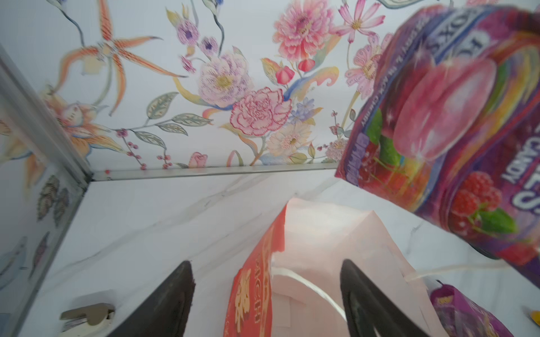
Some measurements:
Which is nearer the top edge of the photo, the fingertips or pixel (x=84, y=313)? The fingertips are closer to the top edge than pixel (x=84, y=313).
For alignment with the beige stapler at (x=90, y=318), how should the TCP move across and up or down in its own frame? Move the gripper 26.4 centimetres left and 23.4 centimetres down.
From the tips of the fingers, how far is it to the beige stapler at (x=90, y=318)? Close to 36.5 centimetres.
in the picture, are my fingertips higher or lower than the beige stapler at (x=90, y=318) The fingertips are higher in the picture.
